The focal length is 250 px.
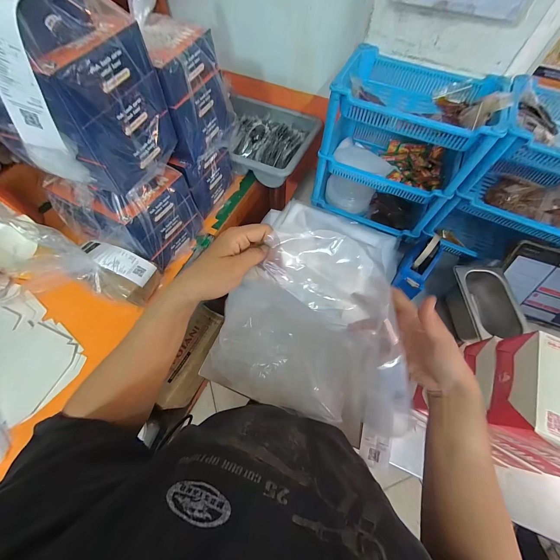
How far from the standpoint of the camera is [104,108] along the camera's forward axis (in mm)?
352

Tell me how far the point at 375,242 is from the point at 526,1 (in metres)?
0.455

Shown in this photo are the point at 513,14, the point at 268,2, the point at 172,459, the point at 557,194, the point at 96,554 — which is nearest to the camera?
the point at 96,554

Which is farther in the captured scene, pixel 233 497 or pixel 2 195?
pixel 2 195

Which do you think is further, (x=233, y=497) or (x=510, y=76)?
(x=510, y=76)

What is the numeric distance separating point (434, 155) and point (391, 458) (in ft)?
2.250

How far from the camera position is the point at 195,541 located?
0.162m

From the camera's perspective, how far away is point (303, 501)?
207 mm

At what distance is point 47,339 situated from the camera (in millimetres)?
559

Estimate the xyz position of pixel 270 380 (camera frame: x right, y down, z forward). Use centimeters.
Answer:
(-1.9, 21.0, 52.3)

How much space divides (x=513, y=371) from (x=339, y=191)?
1.884 ft

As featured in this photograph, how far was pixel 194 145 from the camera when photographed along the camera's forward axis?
537 millimetres

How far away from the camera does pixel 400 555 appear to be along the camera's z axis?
18.9 cm

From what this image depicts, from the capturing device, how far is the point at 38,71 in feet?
0.946

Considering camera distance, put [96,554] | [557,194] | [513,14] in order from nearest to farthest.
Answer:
[96,554] → [513,14] → [557,194]

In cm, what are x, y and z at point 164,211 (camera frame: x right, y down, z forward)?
(-25.3, -15.0, 54.8)

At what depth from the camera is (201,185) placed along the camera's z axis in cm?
63.4

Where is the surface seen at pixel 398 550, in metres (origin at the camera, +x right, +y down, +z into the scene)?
(0.091, 0.207, 0.192)

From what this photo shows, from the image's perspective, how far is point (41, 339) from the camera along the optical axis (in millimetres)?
561

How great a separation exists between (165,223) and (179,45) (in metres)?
0.324

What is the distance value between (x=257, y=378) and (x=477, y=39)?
776 millimetres

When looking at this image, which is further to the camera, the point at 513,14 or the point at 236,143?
the point at 236,143

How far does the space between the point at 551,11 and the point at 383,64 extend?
0.845 feet
